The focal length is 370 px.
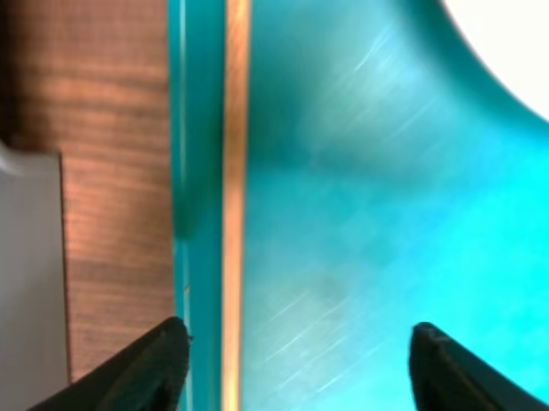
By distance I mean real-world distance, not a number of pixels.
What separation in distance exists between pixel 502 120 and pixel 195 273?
124 millimetres

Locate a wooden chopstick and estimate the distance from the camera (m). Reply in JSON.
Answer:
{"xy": [236, 171], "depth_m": 0.132}

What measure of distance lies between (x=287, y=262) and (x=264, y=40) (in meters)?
0.078

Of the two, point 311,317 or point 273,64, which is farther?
point 311,317

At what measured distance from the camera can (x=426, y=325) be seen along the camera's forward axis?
0.087 m

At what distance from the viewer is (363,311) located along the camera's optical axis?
0.145m

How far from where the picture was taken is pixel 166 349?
3.25 inches

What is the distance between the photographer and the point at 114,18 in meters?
0.122

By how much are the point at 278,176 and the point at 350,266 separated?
0.044 m

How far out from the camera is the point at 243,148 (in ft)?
0.426

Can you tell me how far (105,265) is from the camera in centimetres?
14.4

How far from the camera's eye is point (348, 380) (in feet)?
0.504

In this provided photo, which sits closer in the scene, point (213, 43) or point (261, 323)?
point (213, 43)

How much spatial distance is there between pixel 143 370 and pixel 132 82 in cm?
9.4

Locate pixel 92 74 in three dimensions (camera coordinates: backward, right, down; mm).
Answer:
(-126, -60, -43)

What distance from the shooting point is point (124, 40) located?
12.4cm

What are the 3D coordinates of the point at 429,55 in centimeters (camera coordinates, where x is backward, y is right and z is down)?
(-12.0, 5.2, -5.0)
